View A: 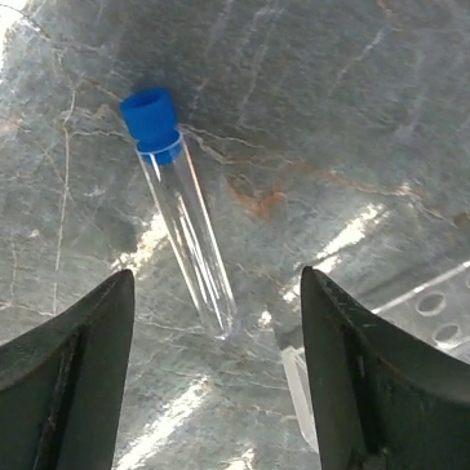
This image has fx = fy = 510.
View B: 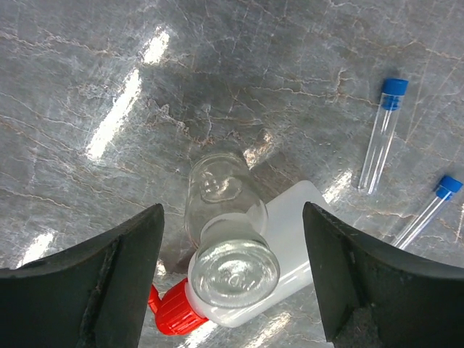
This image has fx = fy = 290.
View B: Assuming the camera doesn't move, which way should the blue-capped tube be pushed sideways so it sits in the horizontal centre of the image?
left
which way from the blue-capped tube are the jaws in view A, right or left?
right
